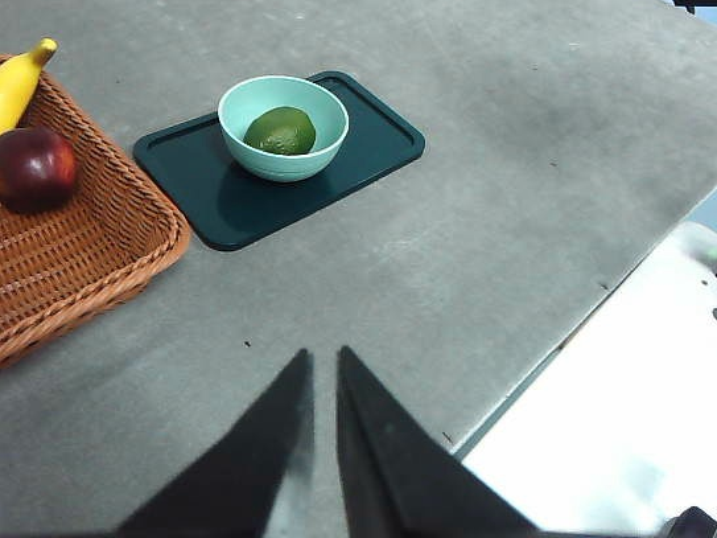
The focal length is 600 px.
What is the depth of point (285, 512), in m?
0.09
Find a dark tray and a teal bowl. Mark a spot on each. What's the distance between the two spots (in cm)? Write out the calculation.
Dark tray: at (231, 206), depth ≈ 53.9 cm
Teal bowl: at (255, 95), depth ≈ 57.8 cm
Gap across the image ≈ 10.9 cm
Depth gap = 57.8 - 53.9 = 3.9 cm
Distance = √(gap across the image² + depth gap²) = √(10.9² + 3.9²) = 11.6 cm
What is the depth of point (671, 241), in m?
0.60
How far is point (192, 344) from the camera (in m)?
0.45
